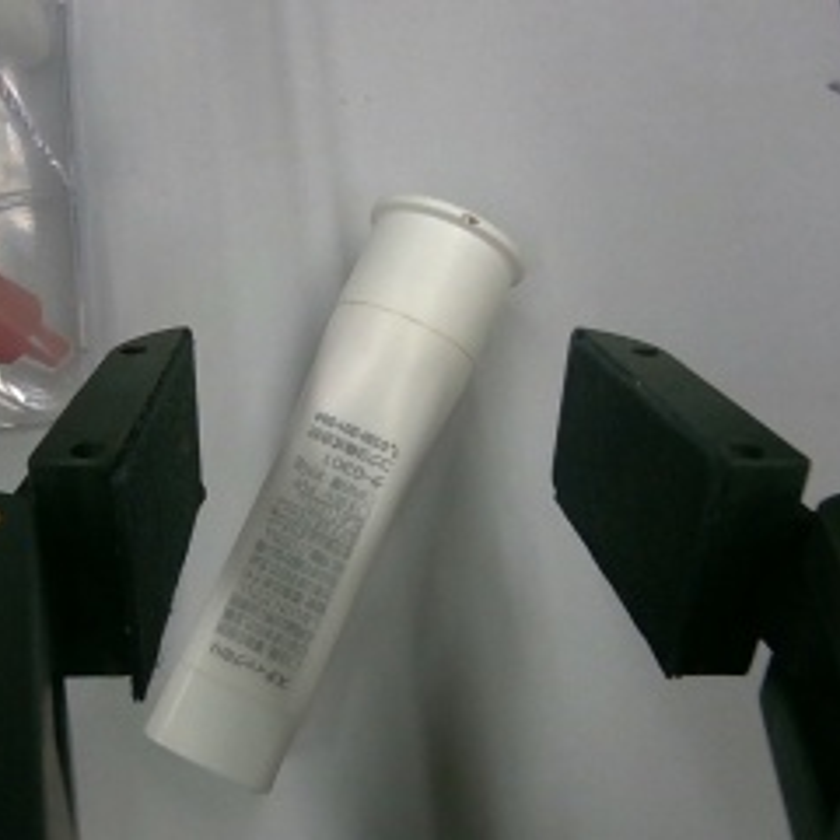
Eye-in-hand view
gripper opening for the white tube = 1.9 cm
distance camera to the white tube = 11.1 cm
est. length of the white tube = 8.9 cm
